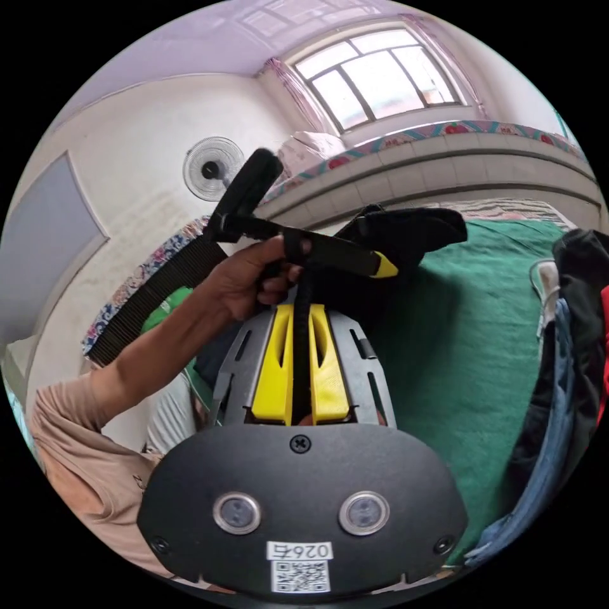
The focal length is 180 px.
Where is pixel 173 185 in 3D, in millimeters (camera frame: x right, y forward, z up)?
(-1317, 1220, 1216)

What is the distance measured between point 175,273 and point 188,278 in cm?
13.1

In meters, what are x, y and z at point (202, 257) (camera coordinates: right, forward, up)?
(-0.968, 1.453, 0.475)

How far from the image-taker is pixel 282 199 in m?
1.56

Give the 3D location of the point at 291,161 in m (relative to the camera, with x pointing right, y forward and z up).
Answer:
(-0.210, 2.007, 2.064)

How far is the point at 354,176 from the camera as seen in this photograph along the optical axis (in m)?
1.15

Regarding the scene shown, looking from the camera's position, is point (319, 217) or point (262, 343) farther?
point (319, 217)

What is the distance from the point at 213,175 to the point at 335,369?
1671 millimetres

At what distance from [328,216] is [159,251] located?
154.2 cm

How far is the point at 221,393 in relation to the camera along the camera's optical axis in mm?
64

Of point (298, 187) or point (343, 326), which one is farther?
point (298, 187)

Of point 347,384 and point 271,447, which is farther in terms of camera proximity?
point 347,384

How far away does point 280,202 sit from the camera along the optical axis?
1591 millimetres

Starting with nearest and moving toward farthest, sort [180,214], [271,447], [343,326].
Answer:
[271,447], [343,326], [180,214]

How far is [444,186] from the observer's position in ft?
2.84

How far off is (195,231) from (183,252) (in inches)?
9.27

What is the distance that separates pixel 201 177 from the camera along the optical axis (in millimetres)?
1047

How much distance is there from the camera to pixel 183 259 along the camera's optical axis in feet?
4.35

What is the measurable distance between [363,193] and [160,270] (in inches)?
70.81

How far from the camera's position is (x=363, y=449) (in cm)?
4.2

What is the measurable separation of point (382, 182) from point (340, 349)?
1.51 meters

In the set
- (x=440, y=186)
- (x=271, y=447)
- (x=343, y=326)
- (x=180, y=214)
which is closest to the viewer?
(x=271, y=447)

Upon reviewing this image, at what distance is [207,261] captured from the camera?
1492 mm
